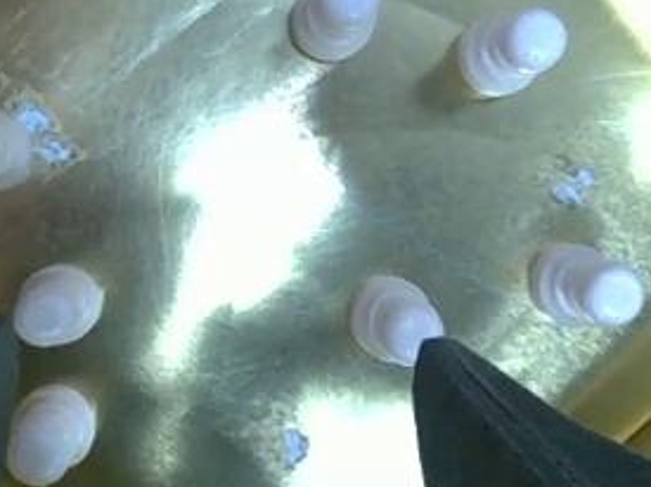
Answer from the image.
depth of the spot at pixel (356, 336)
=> approx. 207 millimeters
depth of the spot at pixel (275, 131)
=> approx. 204 millimeters
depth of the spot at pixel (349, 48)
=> approx. 200 millimeters
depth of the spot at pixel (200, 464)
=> approx. 206 millimeters
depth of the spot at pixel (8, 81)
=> approx. 196 millimeters
